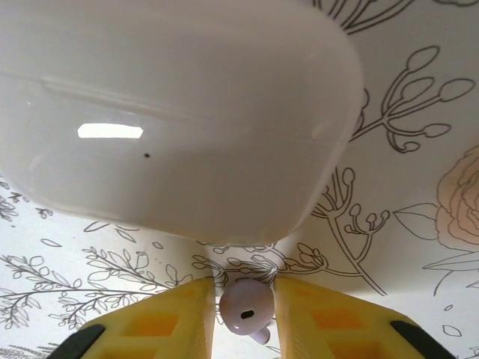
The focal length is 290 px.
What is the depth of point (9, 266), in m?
0.093
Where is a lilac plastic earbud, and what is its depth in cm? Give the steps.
Pixel: (247, 302)
Edge pixels: (219, 305), (273, 315)
Size in pixels = sqrt((273 - 219)^2 + (315 - 305)^2) = 55 px
Actual size: about 1.7 cm
Distance from the camera = focal length * actual size / size in pixels = 290 * 1.7 / 55 = 9.0 cm
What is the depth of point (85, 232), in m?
0.083
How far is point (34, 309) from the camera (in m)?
0.106
